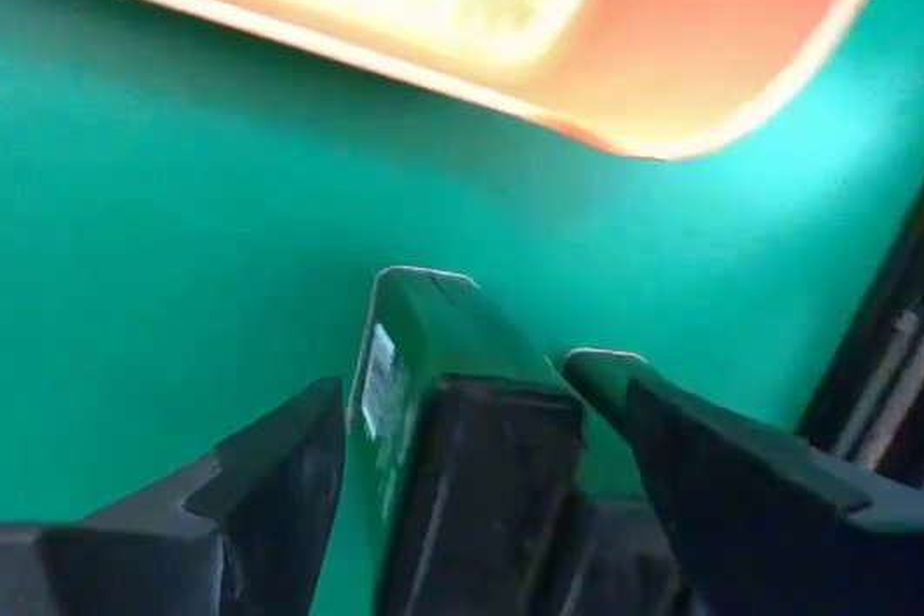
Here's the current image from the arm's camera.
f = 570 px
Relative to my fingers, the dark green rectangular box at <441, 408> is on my left.
